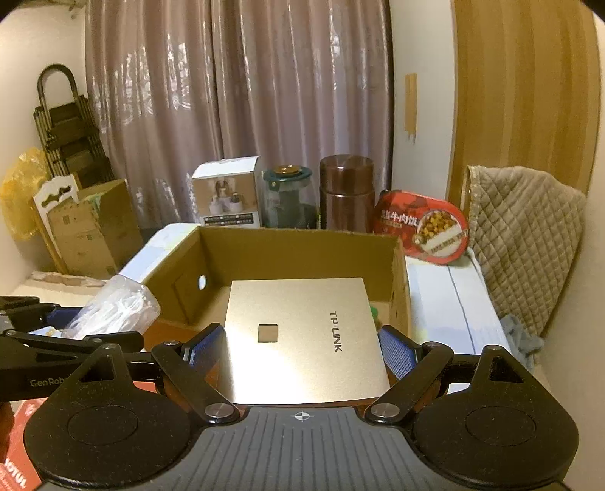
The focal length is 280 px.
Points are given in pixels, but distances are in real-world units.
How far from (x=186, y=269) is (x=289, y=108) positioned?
109.5 centimetres

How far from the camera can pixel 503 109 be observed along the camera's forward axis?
0.447 m

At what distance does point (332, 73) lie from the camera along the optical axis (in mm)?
1091

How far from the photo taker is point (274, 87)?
3.834 feet

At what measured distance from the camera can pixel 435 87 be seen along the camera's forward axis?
57.8 centimetres

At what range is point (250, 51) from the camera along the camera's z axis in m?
1.071

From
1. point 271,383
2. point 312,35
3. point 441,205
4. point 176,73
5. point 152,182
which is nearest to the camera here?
point 271,383

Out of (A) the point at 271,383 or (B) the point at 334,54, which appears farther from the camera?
(B) the point at 334,54

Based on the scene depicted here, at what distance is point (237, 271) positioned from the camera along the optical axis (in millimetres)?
495

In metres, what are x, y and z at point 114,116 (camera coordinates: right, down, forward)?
(-1.188, -0.912, 1.349)

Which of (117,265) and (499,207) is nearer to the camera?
(499,207)

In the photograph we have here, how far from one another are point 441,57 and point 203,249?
695 millimetres

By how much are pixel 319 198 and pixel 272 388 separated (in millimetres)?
529

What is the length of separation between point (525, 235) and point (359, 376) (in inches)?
27.32

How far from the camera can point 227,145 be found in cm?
136.5

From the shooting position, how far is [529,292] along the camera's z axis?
595 millimetres

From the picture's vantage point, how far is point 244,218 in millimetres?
583

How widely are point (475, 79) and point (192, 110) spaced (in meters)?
1.343

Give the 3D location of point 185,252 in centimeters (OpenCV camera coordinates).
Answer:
(-18.5, -0.9, 42.8)

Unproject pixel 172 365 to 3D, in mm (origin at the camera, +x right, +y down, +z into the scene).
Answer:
(-39, 32, 75)

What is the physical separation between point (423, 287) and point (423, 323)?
0.292 feet

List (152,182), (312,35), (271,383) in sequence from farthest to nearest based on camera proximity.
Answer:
(152,182), (312,35), (271,383)

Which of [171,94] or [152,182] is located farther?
[152,182]
